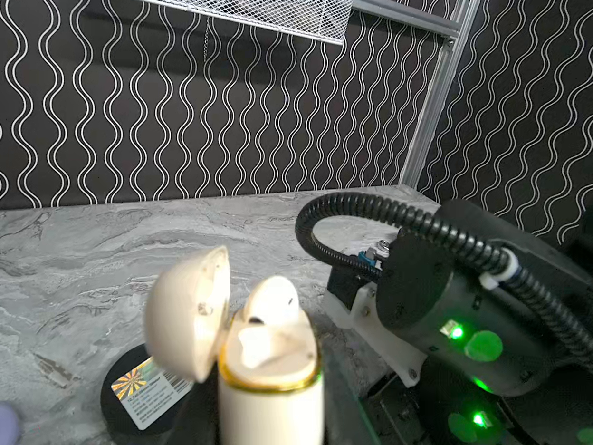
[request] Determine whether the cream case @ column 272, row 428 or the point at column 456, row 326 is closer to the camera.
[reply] The cream case @ column 272, row 428.
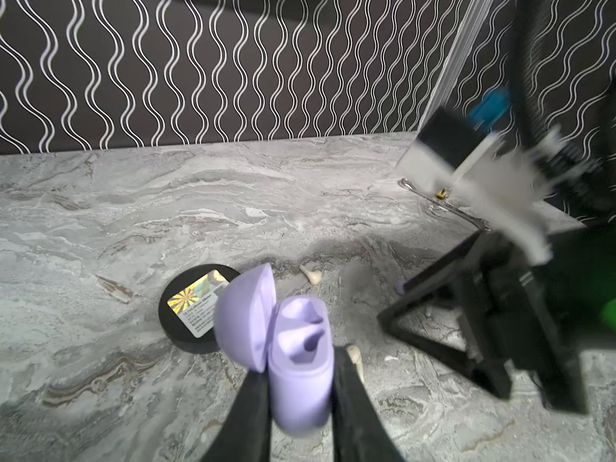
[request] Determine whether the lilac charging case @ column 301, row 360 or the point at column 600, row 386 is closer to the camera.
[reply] The lilac charging case @ column 301, row 360.
